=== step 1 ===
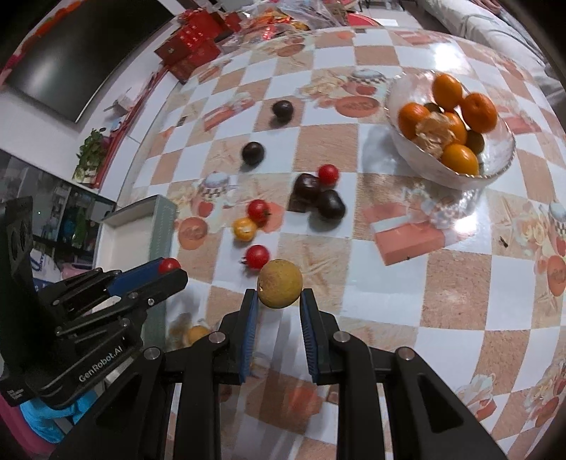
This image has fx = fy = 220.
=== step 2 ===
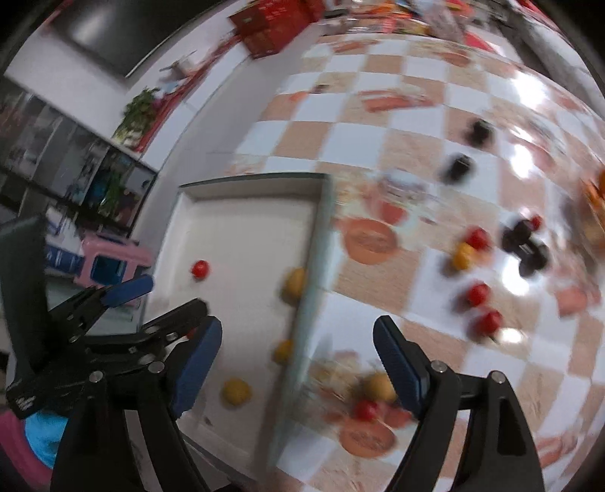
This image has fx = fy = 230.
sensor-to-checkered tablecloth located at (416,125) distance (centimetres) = 20
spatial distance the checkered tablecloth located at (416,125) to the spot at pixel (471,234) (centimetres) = 14
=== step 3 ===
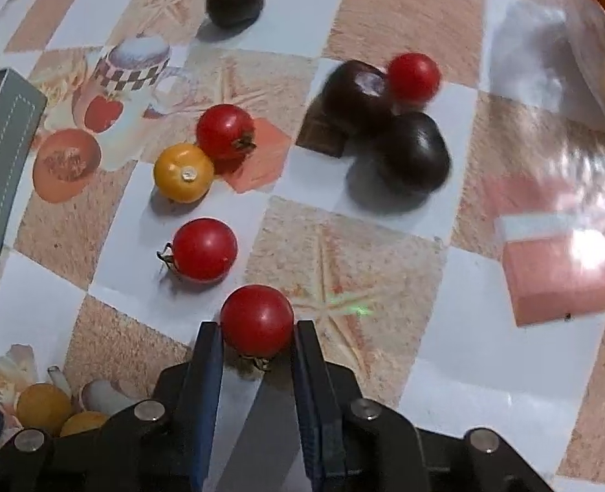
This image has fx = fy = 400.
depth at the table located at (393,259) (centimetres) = 13
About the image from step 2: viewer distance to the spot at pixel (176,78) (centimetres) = 128
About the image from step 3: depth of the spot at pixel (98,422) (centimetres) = 12
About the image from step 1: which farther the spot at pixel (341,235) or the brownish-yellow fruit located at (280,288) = spot at pixel (341,235)
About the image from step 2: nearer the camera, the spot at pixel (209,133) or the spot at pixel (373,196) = spot at pixel (373,196)
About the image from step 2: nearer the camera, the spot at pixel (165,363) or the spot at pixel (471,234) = spot at pixel (165,363)
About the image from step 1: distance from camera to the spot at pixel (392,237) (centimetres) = 16
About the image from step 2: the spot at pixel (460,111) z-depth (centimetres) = 18
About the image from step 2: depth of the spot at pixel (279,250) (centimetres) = 22
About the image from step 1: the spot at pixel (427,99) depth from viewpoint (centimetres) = 14
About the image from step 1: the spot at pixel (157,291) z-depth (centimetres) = 13
